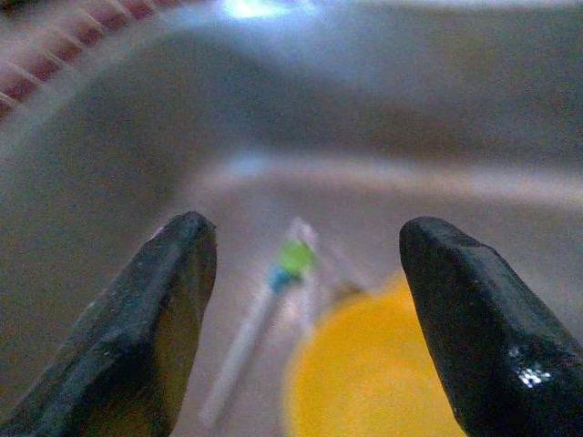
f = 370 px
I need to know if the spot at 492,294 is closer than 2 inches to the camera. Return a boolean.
false

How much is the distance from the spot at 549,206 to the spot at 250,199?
8.6 inches

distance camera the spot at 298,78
9.8 inches

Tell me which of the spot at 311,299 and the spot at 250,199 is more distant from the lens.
the spot at 250,199

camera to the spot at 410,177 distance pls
10.9 inches

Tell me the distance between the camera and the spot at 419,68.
8.6 inches

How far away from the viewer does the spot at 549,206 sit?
9.7 inches

